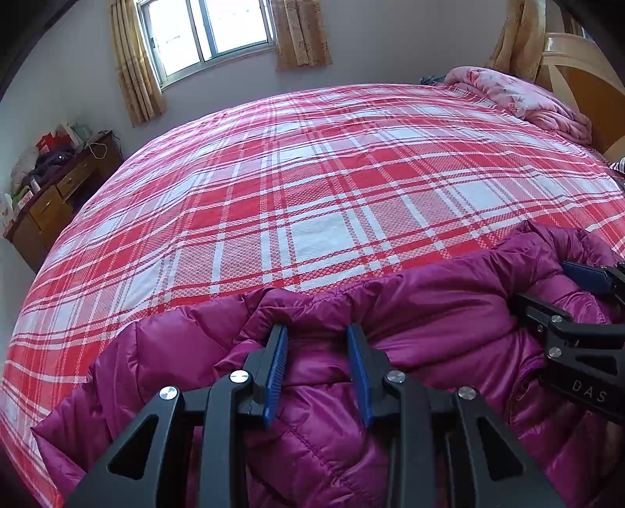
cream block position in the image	Not found
jacket pixel	<352, 410>
d(the spot at <261, 91>, the bed near <313, 188>)	1696 mm
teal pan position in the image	Not in the image
